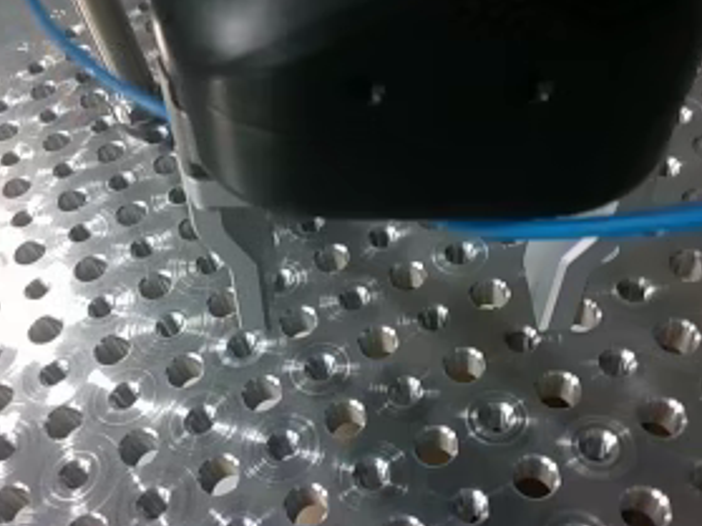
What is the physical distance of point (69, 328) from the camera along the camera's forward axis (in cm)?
18.8

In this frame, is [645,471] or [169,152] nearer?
[645,471]

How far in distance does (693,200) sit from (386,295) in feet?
0.261

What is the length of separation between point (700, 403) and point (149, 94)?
6.67 inches

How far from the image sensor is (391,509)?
0.484 ft

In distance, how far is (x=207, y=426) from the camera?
16.6 cm

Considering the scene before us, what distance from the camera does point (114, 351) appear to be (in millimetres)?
185

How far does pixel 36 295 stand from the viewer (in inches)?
7.72

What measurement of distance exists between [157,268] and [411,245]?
2.58 inches

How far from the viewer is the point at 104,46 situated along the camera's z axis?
216mm

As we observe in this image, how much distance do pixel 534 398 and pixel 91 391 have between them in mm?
99

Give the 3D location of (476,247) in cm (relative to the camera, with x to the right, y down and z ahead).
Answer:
(3.0, -0.4, 18.5)

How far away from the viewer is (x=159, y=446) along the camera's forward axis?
0.536 feet

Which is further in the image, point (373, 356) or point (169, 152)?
point (169, 152)

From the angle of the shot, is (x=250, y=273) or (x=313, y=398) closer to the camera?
(x=250, y=273)

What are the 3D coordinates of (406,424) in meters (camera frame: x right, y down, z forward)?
(0.012, 0.034, 0.158)

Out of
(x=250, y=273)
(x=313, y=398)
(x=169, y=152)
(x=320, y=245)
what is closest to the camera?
(x=250, y=273)

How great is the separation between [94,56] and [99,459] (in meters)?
0.151

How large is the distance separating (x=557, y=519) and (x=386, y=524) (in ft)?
0.105

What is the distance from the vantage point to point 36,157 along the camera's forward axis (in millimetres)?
231

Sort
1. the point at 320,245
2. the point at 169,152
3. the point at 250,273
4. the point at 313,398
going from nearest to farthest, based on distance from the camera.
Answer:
1. the point at 250,273
2. the point at 313,398
3. the point at 320,245
4. the point at 169,152

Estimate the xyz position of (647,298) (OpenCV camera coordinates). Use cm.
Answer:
(6.6, 0.8, 17.0)

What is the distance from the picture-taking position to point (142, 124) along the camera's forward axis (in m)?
0.233
